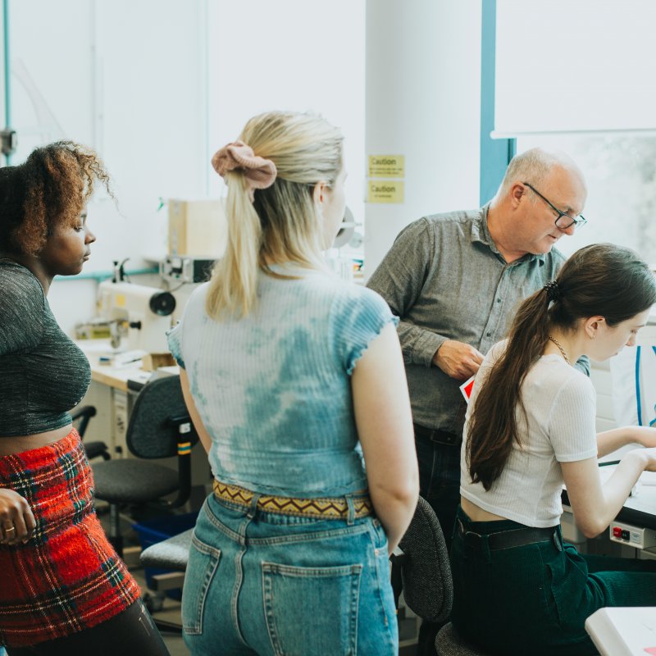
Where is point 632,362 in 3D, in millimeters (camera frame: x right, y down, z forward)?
(833, 93, 2361)

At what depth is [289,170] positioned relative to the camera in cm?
120

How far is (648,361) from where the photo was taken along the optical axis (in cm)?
233

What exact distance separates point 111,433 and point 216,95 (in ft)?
7.25

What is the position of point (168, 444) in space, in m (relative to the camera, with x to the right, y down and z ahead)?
(-0.58, 0.42, 3.12)

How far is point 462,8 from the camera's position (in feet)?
9.23

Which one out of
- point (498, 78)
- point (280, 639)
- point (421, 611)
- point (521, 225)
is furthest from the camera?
point (498, 78)

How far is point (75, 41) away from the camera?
4664 millimetres

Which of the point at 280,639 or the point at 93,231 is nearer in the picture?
the point at 280,639

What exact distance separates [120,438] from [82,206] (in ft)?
7.84

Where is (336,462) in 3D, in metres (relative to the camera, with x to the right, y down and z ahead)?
(0.01, 0.19, 1.20)

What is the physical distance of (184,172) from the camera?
5.17 metres

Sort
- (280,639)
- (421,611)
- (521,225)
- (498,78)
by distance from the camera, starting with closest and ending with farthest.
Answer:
1. (280,639)
2. (421,611)
3. (521,225)
4. (498,78)

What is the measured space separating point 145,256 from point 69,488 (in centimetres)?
352

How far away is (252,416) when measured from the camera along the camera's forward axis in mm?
1192

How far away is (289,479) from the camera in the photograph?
1.19 metres

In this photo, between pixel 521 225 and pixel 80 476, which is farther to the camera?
pixel 521 225

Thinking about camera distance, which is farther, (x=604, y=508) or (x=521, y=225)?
(x=521, y=225)

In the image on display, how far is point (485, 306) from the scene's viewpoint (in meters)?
2.28

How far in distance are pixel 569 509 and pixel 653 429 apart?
291mm

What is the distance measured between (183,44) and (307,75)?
3.40 feet

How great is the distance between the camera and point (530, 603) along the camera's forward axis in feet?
5.69

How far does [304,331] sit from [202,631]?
46cm
